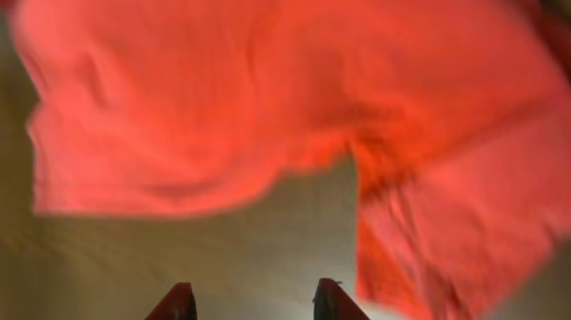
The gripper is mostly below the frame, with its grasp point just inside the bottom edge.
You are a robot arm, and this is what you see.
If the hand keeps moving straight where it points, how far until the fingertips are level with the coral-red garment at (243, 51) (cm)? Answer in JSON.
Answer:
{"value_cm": 31.1}
